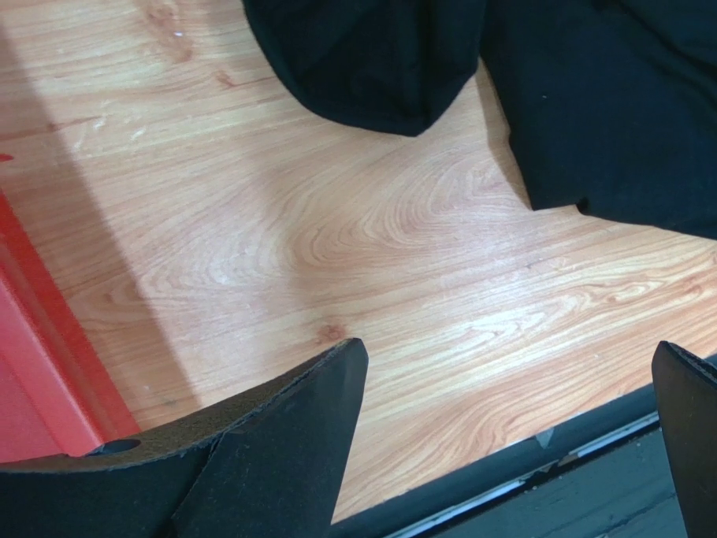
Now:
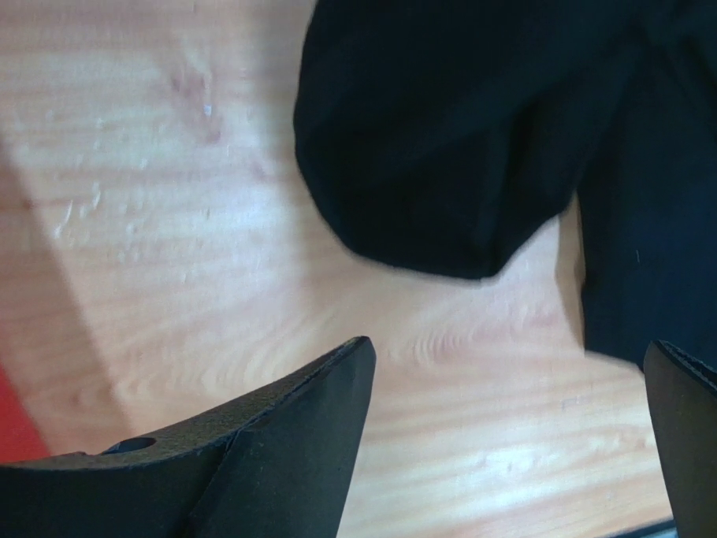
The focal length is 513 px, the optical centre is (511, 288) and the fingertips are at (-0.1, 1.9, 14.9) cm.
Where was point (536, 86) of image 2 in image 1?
out of view
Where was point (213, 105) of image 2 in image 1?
[182, 31]
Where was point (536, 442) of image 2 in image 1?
[514, 306]
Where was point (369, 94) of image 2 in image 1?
out of view
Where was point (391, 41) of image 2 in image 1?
out of view
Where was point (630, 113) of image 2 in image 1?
out of view
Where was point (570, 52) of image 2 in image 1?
out of view
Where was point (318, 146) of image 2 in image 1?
[272, 29]
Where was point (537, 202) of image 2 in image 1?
[452, 68]
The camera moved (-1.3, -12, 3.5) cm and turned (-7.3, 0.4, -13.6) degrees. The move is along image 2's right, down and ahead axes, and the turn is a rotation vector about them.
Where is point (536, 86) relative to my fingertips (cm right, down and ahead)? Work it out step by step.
In image 1: out of view, so can't triangulate
Estimated depth ≈ 17.7 cm
Right of the camera = (x − centre x) × depth ÷ focal length = (536 − 511) × 17.7 ÷ 513 = 0.9 cm
Down from the camera = (y − centre y) × depth ÷ focal length = (86 − 288) × 17.7 ÷ 513 = -7.0 cm
Offset = (right, down, depth) − fingertips = (0.9, -7.0, 17.7) − (-0.1, 1.9, 14.9) = (1.0, -8.9, 2.8) cm
Would the fingertips close on that exact spot? no
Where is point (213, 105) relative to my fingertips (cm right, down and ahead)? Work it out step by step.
In image 1: (182, 31)
Lens distortion: small
Corrected for the turn = (182, 31) rotated by (7.3, -0.4, 13.6) degrees = (232, -138)
Disparity in y = -138 − 105 = -243 px
Pixels from centre = -138 − 288 = -426 px
Depth = (focal length × move down − pixels from centre × move ahead) ÷ disparity = (513 × (-12) − (-426) × 3.5) ÷ (-243) = (-6156 − (-1491)) ÷ (-243) = -4665 ÷ (-243) = 19.2 cm
Right of the camera ≈ -11.3 cm
Down from the camera ≈ -6.9 cm
Offset = (right, down, depth) − fingertips = (-11.3, -6.9, 19.2) − (-0.1, 1.9, 14.9) = (-11.2, -8.8, 4.3) cm
Would the fingertips close on that exact spot? no
